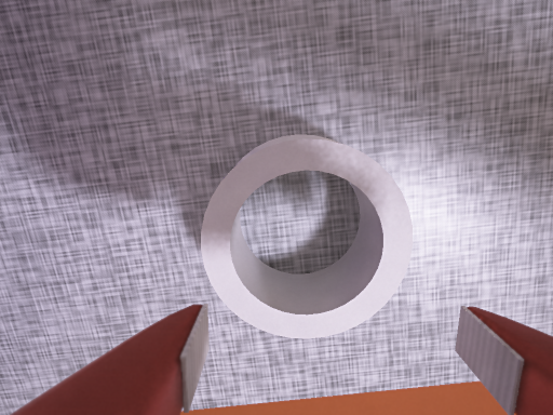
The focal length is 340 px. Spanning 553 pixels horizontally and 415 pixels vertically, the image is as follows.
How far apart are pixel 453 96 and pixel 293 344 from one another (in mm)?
188

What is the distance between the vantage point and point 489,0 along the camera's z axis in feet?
0.599

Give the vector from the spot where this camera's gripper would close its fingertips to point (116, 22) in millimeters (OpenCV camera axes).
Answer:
(-108, -144, 66)

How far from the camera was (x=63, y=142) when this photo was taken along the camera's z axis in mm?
201

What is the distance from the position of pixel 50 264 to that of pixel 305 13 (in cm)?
22.0

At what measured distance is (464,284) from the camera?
0.225 m

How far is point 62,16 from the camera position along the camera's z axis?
18.4 centimetres

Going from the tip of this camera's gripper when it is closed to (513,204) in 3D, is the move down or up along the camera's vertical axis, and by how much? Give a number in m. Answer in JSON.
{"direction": "up", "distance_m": 0.044}

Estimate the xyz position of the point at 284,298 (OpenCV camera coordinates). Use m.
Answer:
(0.005, 0.051, 0.189)

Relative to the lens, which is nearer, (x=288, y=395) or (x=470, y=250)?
(x=470, y=250)

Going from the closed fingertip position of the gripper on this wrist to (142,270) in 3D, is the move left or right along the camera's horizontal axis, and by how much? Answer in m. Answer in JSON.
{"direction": "left", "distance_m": 0.109}

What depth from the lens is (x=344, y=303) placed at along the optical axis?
0.579 feet

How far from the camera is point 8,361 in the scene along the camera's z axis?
23.9cm

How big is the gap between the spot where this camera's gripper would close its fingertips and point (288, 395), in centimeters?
16.0

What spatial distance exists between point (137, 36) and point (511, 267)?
0.270m

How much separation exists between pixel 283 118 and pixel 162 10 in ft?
0.286

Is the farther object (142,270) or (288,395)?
(288,395)

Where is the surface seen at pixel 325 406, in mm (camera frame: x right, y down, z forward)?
(152, 615, 1041)

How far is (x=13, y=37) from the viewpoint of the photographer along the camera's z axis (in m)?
0.187

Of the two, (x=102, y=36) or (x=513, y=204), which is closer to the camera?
(x=102, y=36)

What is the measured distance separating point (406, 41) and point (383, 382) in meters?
0.226

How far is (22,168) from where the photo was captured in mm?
205

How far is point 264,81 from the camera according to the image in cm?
19.3

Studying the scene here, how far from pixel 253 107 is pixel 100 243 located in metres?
0.130

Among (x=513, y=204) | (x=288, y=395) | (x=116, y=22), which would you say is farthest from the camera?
(x=288, y=395)

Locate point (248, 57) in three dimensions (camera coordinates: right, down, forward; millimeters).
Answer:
(-15, -84, 189)

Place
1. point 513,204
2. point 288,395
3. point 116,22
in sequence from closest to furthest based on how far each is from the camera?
point 116,22, point 513,204, point 288,395
